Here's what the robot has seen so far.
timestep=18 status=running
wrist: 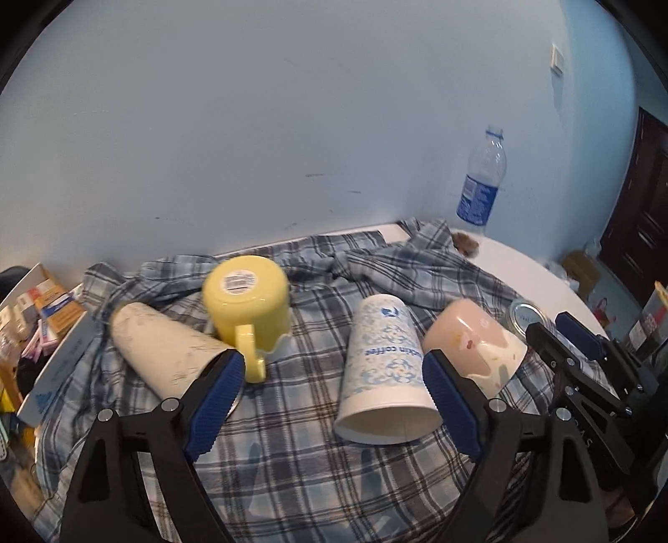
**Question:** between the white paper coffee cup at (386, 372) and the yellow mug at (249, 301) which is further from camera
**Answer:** The yellow mug

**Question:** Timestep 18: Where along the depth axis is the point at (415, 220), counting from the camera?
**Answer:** 482 mm

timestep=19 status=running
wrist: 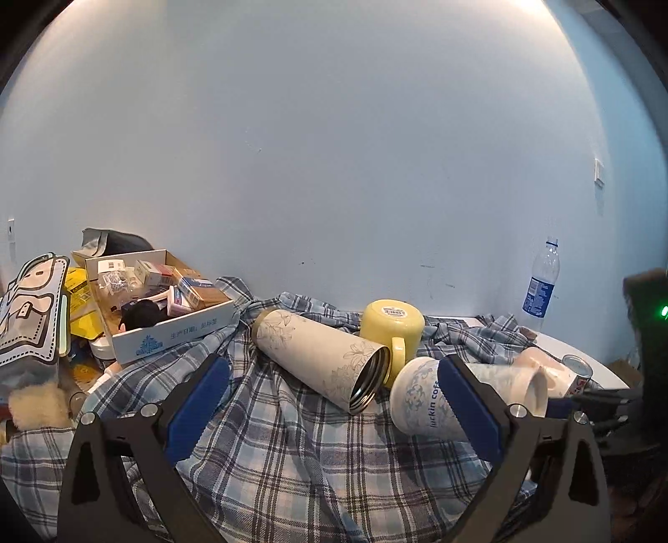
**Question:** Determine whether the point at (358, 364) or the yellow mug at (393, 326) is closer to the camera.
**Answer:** The point at (358, 364)

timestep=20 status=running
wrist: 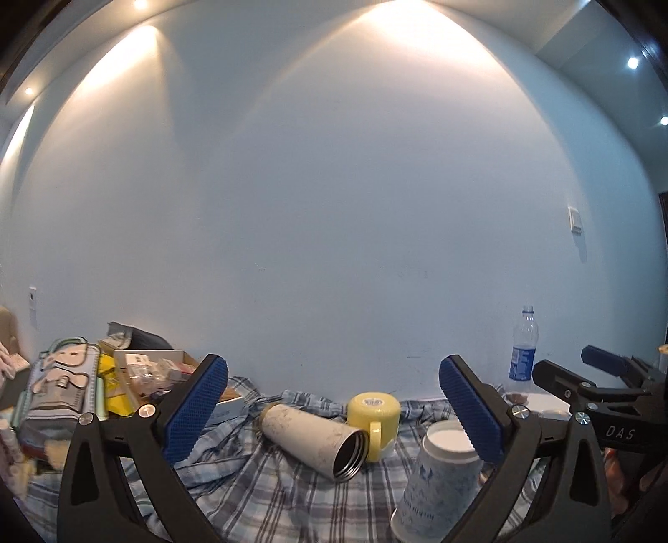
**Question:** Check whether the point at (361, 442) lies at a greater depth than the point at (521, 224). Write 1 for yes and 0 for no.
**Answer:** 0

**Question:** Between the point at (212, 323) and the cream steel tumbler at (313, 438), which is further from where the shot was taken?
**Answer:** The point at (212, 323)

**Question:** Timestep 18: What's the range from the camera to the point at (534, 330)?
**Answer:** 146 mm

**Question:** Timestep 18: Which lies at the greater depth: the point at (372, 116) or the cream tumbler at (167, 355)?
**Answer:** The point at (372, 116)

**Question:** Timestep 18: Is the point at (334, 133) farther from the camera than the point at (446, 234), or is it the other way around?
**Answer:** The point at (446, 234)

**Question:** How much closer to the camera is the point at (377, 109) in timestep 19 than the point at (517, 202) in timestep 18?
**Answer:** 234 mm

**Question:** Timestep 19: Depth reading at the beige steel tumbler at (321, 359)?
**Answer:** 260 mm

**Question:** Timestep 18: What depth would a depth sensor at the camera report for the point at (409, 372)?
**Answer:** 181 mm

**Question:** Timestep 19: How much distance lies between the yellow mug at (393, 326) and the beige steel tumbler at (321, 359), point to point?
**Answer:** 99 mm

